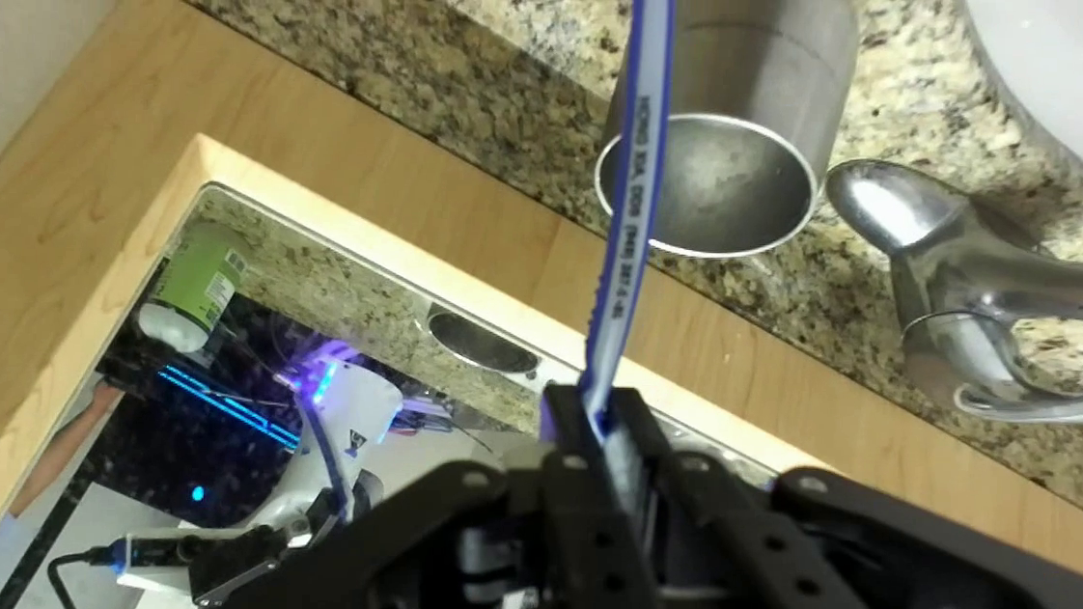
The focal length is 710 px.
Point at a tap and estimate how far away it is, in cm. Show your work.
Pixel: (964, 270)
Edge pixels: (913, 380), (995, 231)
Span in the image = sqrt((995 - 913)^2 + (380 - 231)^2) = 170 px
Real span: about 8.0 cm
Depth = focal length * real span / span in the image = 710 * 8.0 / 170 = 33.4 cm
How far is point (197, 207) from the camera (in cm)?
31.0
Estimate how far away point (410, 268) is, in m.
0.321
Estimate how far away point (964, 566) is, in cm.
9.9
